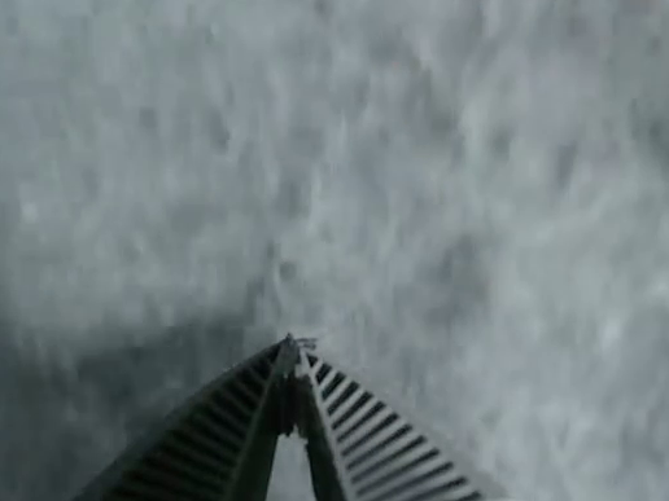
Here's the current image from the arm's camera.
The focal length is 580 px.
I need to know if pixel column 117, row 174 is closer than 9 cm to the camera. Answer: nope
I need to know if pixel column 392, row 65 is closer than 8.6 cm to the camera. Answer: nope
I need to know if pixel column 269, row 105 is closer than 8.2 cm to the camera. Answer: nope
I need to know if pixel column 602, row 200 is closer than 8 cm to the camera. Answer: nope
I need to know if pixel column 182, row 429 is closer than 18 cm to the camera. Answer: yep
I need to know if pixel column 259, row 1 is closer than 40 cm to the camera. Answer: yep
